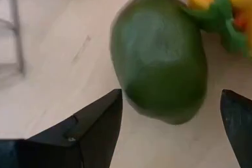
1. fingers -> the green avocado at x=158, y=63: lateral, vertical, depth? No need to be exact. Answer in a sentence.
Relative to the gripper's fingertips, the green avocado at x=158, y=63 is positioned 4 mm to the left, 22 mm up and 7 mm back.
